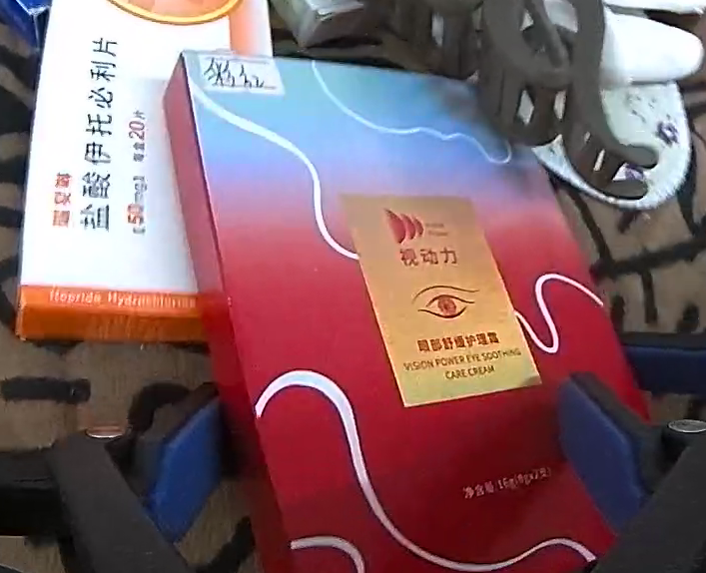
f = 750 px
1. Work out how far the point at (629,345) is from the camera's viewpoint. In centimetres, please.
18.6
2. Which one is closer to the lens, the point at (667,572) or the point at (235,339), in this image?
point at (667,572)
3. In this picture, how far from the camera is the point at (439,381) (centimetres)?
14.8
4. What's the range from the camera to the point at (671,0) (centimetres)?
23.4
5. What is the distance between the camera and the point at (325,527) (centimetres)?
12.9
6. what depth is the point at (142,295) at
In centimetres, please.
16.2
